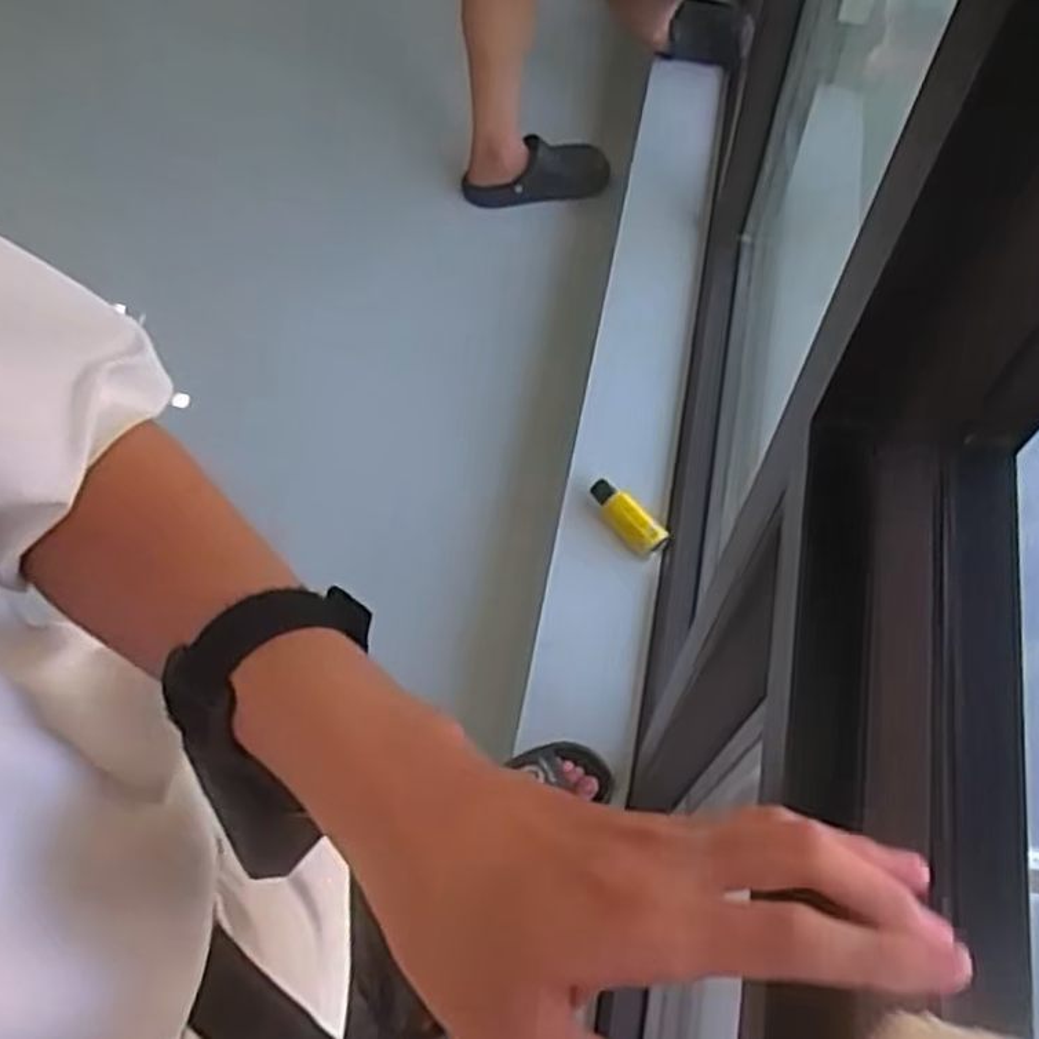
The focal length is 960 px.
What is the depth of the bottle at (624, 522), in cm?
141.1
